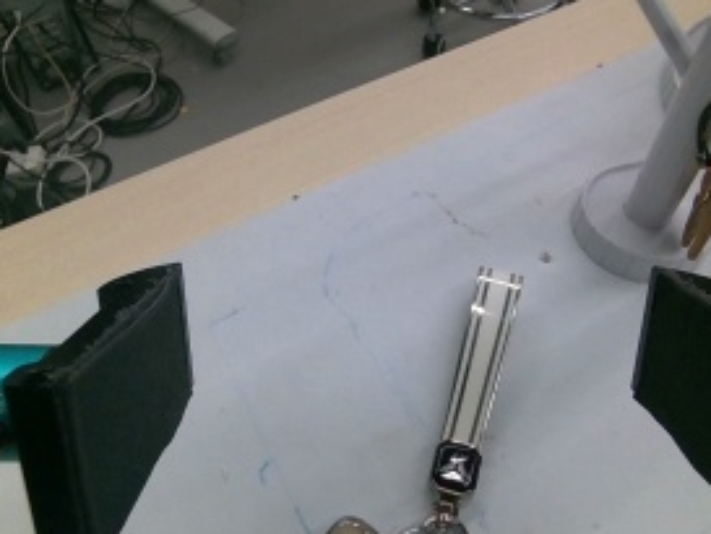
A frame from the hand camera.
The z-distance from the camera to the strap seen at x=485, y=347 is 0.21 meters.
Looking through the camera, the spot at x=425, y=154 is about 0.29 meters away.
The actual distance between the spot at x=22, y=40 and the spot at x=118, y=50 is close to 0.24 meters.
